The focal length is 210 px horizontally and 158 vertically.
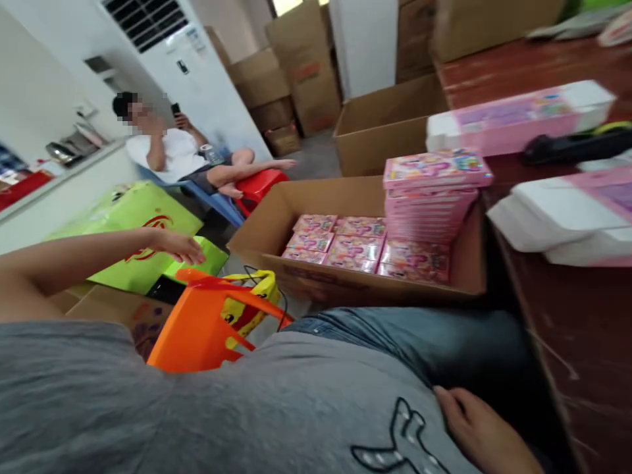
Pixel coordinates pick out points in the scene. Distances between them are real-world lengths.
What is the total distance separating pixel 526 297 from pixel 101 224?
1.286m

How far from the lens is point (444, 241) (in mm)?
819

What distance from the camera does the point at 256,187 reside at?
122.3cm

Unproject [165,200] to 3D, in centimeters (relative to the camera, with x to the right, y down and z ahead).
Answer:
(-80.7, -26.8, 97.0)

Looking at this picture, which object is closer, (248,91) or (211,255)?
(211,255)

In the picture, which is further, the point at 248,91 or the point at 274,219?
the point at 248,91

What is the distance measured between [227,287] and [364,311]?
0.289 meters

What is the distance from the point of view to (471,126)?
0.633 m

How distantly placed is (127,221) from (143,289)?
49.8 centimetres

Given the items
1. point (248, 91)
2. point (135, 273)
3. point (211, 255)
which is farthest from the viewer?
point (248, 91)

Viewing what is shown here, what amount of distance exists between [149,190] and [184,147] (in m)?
0.571

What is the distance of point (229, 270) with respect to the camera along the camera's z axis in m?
1.267

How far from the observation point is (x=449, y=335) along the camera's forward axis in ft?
1.474

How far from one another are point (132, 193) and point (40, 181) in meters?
0.856

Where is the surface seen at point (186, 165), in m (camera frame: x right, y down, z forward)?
(-0.825, -0.619, 1.181)

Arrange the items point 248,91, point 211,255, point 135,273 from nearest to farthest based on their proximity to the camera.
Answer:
1. point 135,273
2. point 211,255
3. point 248,91

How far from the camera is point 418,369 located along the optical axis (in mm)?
411

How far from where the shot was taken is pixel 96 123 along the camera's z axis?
1.004m

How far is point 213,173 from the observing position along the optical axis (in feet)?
3.443

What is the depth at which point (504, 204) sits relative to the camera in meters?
0.491

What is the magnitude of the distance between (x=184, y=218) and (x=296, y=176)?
4.026 ft

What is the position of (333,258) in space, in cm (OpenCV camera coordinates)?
(5.6, 10.7, 84.3)
